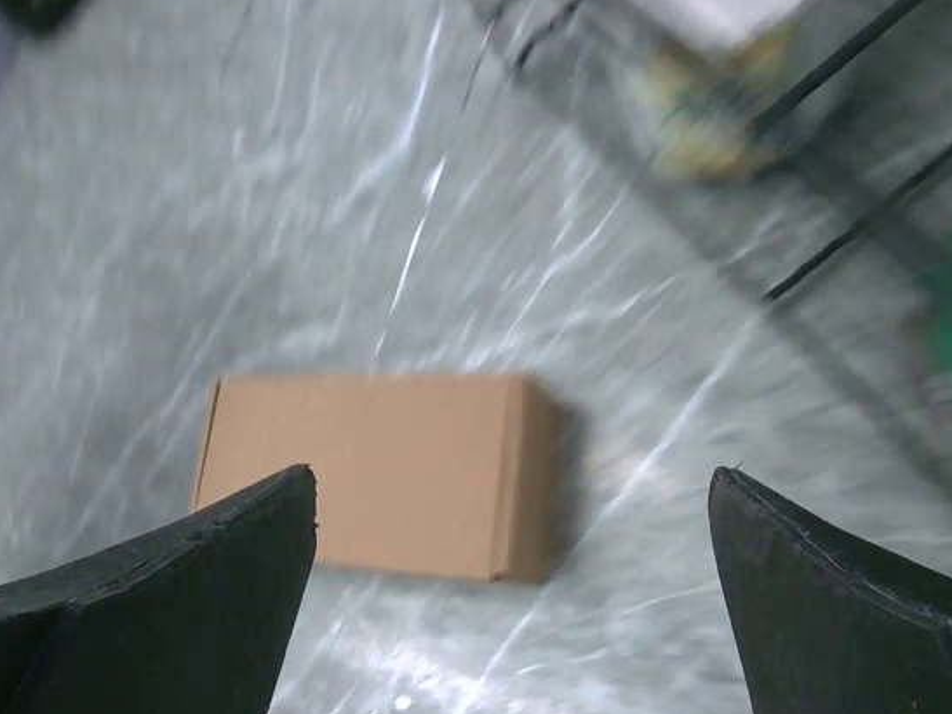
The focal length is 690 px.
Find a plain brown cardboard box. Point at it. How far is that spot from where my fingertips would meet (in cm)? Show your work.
Where the fingertips would meet: pixel (510, 483), depth ≈ 14.9 cm
Plain brown cardboard box: pixel (435, 467), depth ≈ 30.8 cm
Forward = object depth − fingertip depth = 30.8 − 14.9 = 15.9 cm
Right of the fingertips ≈ -3.9 cm
Down from the fingertips ≈ 1.2 cm
Straight-line distance = √(forward² + right² + down²) = √(15.9² + (-3.9)² + 1.2²) = 16.4 cm
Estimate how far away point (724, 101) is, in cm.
27.7
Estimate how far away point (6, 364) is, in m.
0.528
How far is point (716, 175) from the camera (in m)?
0.328
